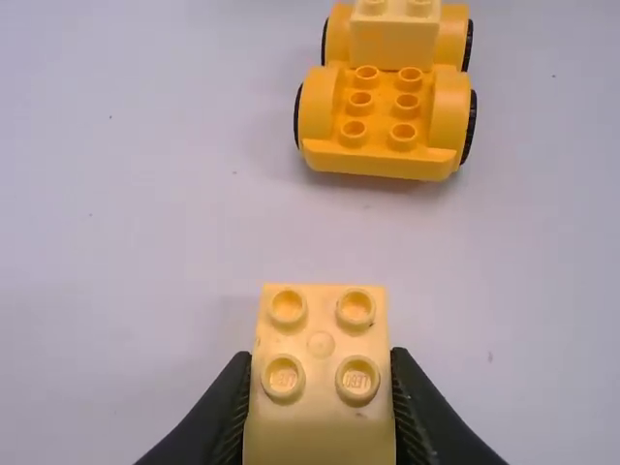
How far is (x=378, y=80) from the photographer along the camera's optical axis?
0.460 feet

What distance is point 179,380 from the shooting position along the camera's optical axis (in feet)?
0.36

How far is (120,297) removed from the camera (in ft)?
0.41

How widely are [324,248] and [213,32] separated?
0.17 m

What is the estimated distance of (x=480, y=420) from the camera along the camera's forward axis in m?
0.10

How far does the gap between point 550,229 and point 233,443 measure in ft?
0.38

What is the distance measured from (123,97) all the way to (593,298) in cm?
21.7

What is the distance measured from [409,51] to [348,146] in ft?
0.15

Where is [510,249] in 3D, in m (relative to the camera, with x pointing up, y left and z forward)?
(-0.004, -0.063, 0.124)

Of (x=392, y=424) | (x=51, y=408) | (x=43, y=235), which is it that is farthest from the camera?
(x=43, y=235)

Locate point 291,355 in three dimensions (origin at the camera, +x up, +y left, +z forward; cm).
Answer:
(-2.7, 0.6, 8.6)

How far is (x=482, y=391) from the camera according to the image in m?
0.10

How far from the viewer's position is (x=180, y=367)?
0.11m

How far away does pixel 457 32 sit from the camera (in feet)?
0.46

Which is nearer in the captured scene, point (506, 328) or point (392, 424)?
point (392, 424)

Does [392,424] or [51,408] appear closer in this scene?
[392,424]

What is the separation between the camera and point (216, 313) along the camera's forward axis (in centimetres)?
11.9
